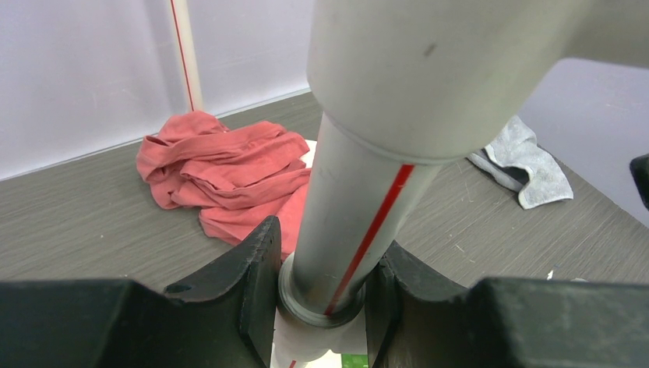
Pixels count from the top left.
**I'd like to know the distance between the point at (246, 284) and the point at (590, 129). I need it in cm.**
81.5 centimetres.

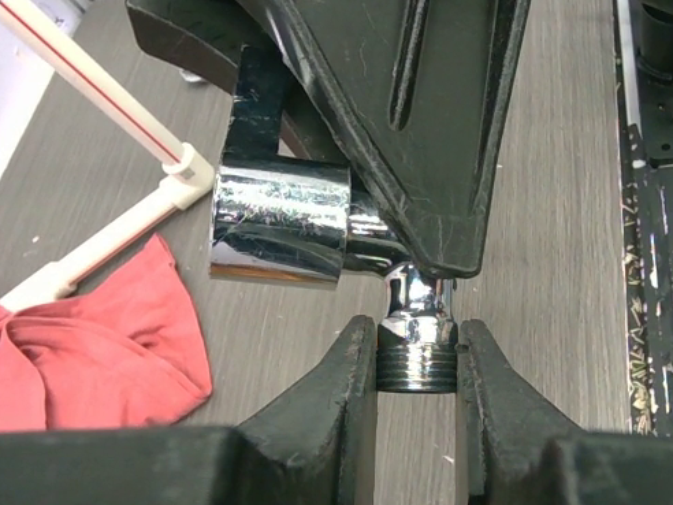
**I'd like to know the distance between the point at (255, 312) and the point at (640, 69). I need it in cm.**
37.3 centimetres.

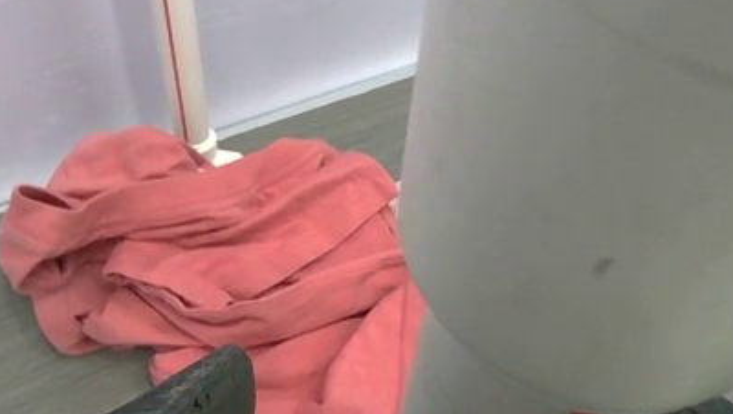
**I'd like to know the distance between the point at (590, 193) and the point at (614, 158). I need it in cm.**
0.4 centimetres.

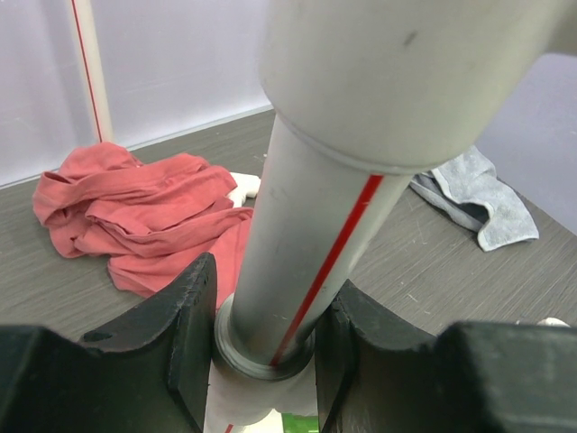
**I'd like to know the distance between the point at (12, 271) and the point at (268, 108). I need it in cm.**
51.7 centimetres.

